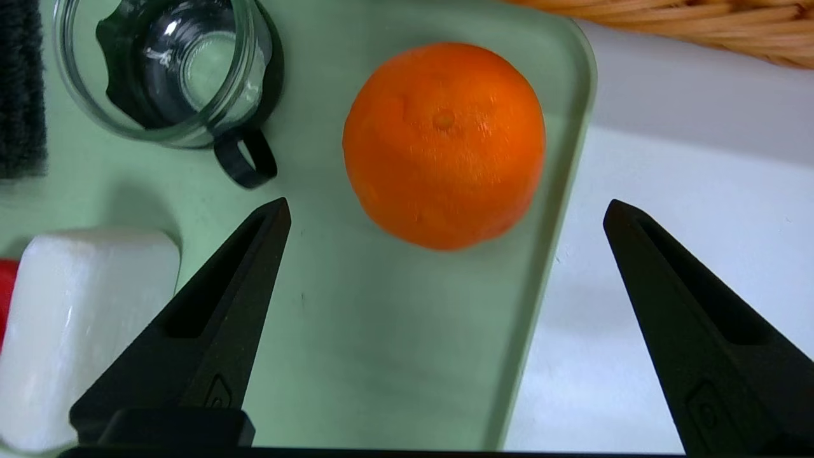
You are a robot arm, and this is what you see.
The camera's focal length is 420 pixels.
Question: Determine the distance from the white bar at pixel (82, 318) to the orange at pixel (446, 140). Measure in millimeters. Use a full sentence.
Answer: Going straight from the white bar at pixel (82, 318) to the orange at pixel (446, 140) covers 152 millimeters.

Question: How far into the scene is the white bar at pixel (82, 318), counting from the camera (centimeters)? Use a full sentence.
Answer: The camera sees the white bar at pixel (82, 318) at a depth of 15.7 centimeters.

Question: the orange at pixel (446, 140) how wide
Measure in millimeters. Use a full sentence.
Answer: The real width of the orange at pixel (446, 140) is roughly 68 millimeters.

